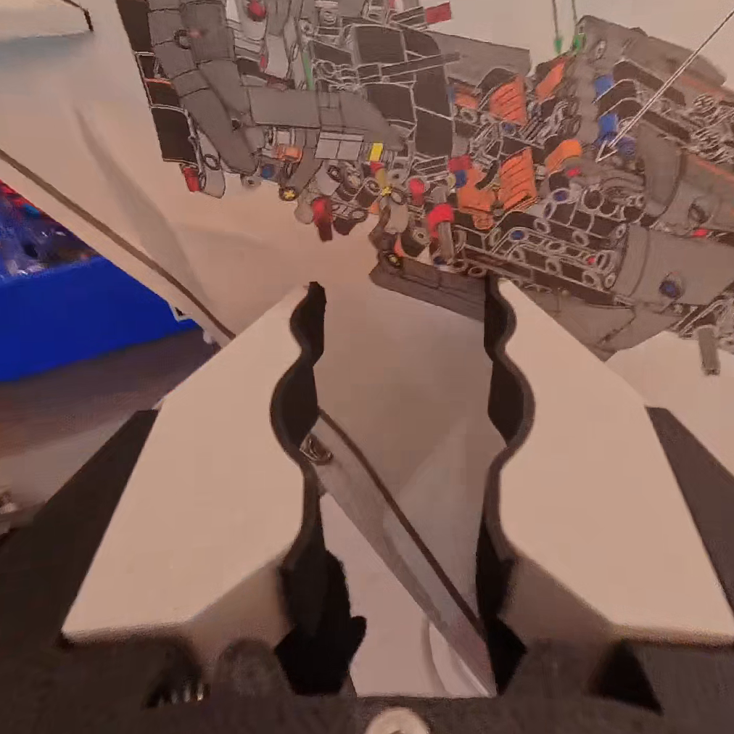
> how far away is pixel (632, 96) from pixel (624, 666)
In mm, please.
121 mm
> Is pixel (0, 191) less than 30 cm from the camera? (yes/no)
No
